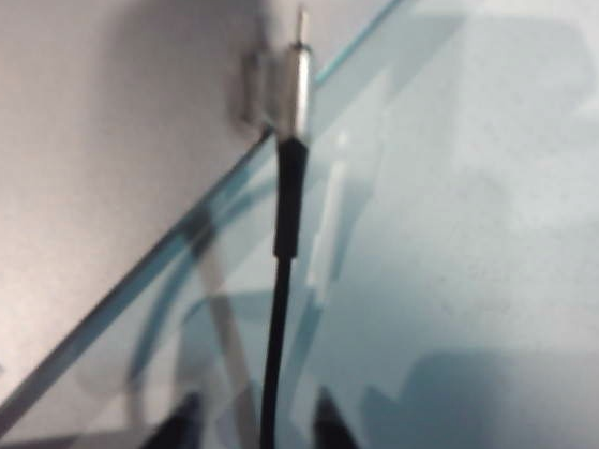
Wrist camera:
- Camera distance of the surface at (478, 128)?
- Maybe 132 millimetres.
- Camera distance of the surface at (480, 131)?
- Maybe 132 millimetres.
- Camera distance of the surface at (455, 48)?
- Maybe 131 millimetres.
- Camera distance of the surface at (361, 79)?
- Maybe 126 millimetres.
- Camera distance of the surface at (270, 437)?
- Maybe 118 millimetres.
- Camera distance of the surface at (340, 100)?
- Maybe 125 millimetres.
